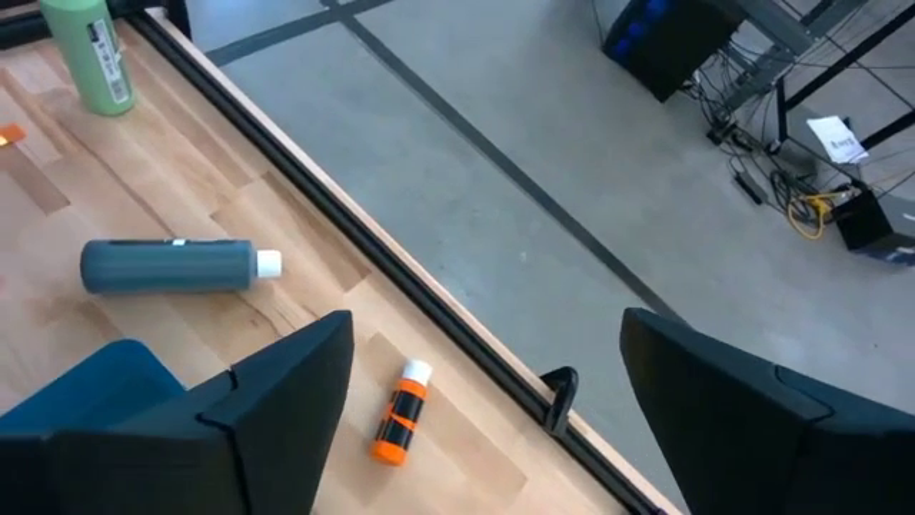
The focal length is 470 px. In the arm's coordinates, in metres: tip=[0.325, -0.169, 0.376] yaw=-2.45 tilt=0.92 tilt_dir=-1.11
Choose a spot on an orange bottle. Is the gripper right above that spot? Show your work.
Orange bottle: pixel (405, 406)
Spot straight below the gripper: (345, 474)
Error right in the picture ≈ 0.047 m
Error up in the picture ≈ 0.058 m
Picture right, in the arm's axes = (cos(yaw), sin(yaw)) = (cos(-2.45), sin(-2.45)) = (-0.770, -0.638)
Picture up, in the arm's axes = (-sin(yaw), cos(yaw)) = (0.638, -0.770)
Move = error right × picture right + error up × picture up = 0.047 × (-0.770, -0.638) + 0.058 × (0.638, -0.770) = (0.001, -0.075) m
New position = tip + move = (0.325, -0.169) + (0.001, -0.075) = (0.326, -0.244) m
Distance to move = √(0.001² + (-0.075)²) = 0.075 m
Lined up (within 0.02 m)? 0.075 ≥ 0.02, so no
